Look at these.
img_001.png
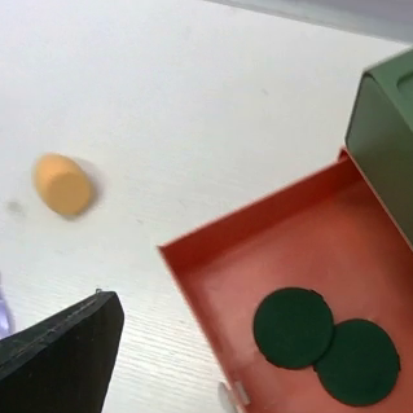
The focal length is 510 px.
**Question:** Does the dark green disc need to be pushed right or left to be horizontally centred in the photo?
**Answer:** left

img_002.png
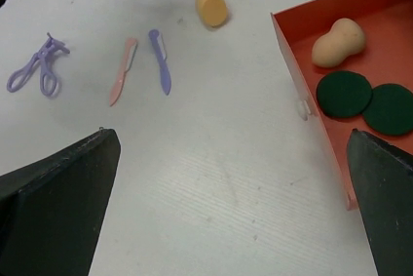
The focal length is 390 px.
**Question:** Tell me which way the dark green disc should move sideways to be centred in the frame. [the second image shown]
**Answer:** left

